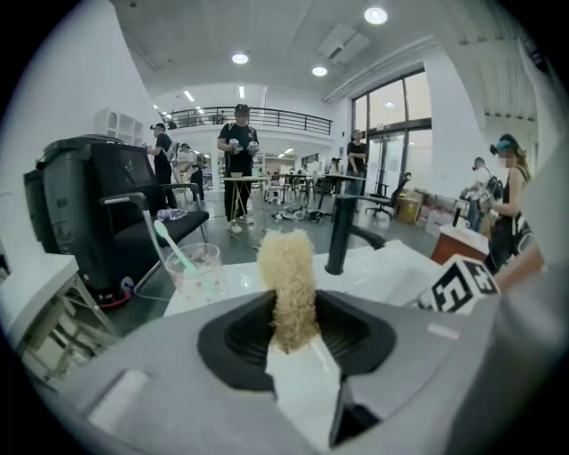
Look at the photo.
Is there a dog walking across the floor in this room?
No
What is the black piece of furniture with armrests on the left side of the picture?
A chair
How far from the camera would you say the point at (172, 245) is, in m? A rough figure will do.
Approx. 0.2 m
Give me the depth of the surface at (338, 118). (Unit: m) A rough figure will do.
Approx. 5.2 m
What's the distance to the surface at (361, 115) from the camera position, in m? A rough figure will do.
Approx. 4.3 m
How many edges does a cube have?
A cube has twelve edges.
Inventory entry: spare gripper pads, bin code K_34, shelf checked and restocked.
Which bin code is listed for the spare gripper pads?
K_34
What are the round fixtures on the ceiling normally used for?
Lighting the room
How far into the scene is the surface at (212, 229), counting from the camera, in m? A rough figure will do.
Approx. 1.7 m
